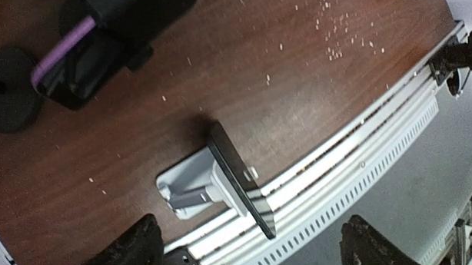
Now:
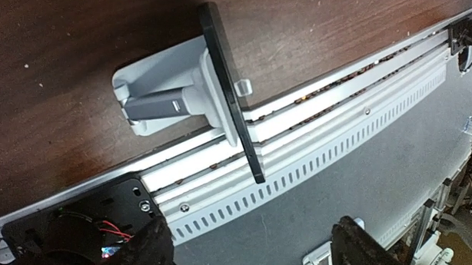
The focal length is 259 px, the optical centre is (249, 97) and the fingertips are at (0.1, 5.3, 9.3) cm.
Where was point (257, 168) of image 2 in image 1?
[267, 230]
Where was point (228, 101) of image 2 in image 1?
[236, 189]
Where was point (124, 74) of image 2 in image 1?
[164, 179]
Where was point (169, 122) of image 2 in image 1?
[201, 208]
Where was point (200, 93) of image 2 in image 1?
[216, 187]
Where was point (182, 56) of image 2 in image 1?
[202, 160]
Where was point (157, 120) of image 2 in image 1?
[192, 207]
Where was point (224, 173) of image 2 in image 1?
[252, 237]
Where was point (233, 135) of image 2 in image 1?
[243, 212]
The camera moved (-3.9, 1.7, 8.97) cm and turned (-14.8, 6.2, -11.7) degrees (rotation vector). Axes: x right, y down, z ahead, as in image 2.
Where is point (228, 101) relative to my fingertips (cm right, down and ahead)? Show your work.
In image 1: (236, 189)
Lens distortion: too large to triangulate
Estimated depth: about 15.2 cm
Right of the camera = (x - centre x) * depth / focal length = (228 - 249) * 15.2 / 259 = -1.2 cm
Down from the camera = (y - centre y) * depth / focal length = (101 - 97) * 15.2 / 259 = 0.2 cm
Offset = (right, down, depth) - fingertips = (-1.2, 0.2, 15.2) - (0.1, 5.3, 9.3) = (-1.3, -5.1, 5.9) cm
Between the fingers? no
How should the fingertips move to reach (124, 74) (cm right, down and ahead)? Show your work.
In image 1: (164, 179)
Lens distortion: too large to triangulate
Estimated depth: about 20.3 cm
Right of the camera: about -10.7 cm
Down from the camera: about -2.0 cm
Offset = (right, down, depth) - fingertips = (-10.7, -2.0, 20.3) - (0.1, 5.3, 9.3) = (-10.8, -7.3, 11.0) cm
Between the fingers? no
